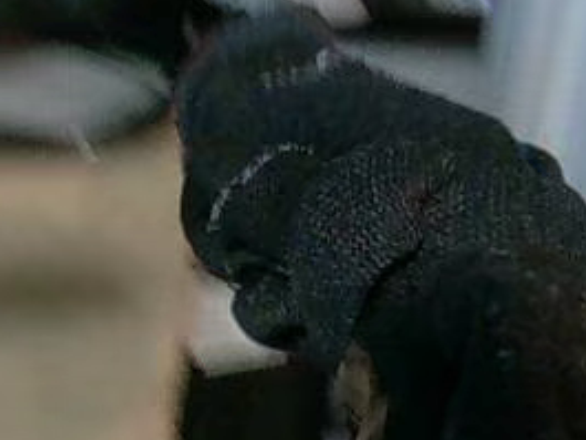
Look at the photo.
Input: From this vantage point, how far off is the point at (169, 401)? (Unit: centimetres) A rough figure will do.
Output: 46 centimetres
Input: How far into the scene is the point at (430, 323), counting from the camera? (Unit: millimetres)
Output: 73 millimetres
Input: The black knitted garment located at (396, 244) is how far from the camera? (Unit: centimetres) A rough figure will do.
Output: 8 centimetres
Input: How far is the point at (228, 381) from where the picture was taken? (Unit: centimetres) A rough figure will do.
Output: 46 centimetres
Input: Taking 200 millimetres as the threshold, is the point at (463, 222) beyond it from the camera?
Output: no
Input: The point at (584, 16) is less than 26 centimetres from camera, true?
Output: no
